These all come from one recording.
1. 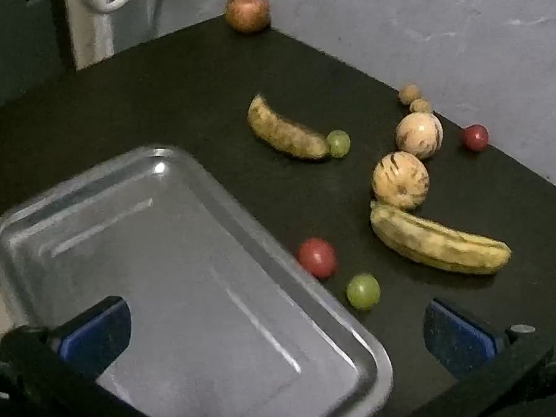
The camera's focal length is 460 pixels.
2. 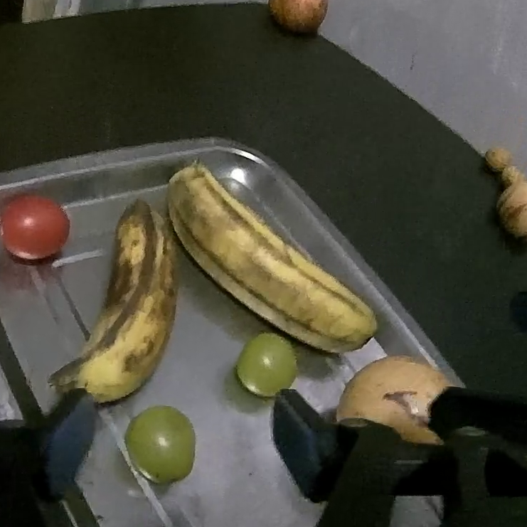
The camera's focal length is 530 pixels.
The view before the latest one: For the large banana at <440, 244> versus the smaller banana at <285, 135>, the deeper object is the smaller banana.
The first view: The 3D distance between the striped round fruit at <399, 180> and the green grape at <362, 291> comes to 110 mm.
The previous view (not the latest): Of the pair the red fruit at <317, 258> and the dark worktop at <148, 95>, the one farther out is the dark worktop.
